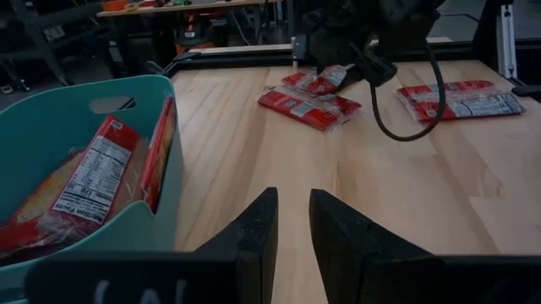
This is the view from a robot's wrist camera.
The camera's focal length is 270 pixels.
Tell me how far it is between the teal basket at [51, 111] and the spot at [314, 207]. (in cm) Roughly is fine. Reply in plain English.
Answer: The distance of the teal basket at [51, 111] from the spot at [314, 207] is about 38 cm.
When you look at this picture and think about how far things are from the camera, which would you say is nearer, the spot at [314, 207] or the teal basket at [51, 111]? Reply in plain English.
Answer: Looking at the spot at [314, 207] and the teal basket at [51, 111], the camera sits closer to the spot at [314, 207].
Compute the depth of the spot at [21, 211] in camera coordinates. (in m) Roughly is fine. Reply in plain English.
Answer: From the lens, the spot at [21, 211] is about 0.27 m away.
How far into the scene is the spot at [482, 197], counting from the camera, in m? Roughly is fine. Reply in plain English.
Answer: In this image, the depth of the spot at [482, 197] is roughly 0.30 m.
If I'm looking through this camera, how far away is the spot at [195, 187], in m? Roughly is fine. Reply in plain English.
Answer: The distance from the camera to the spot at [195, 187] is 0.36 m.
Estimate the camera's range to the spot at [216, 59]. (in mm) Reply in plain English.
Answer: Measured from the camera, the spot at [216, 59] is 728 mm away.
